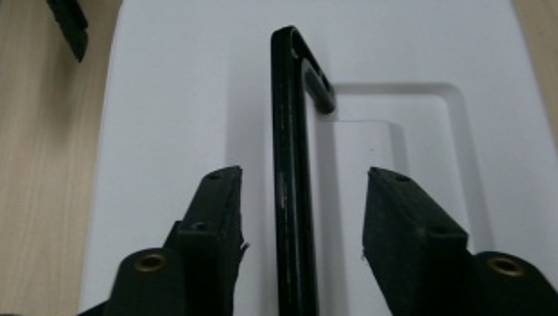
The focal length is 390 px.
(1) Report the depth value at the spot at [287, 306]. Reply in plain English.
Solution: The estimated depth of the spot at [287, 306] from the camera is 8.6 centimeters.
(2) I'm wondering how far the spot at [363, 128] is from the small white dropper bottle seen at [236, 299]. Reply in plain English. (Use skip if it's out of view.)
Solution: skip
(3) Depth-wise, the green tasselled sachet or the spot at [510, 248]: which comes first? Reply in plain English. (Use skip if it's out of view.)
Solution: skip
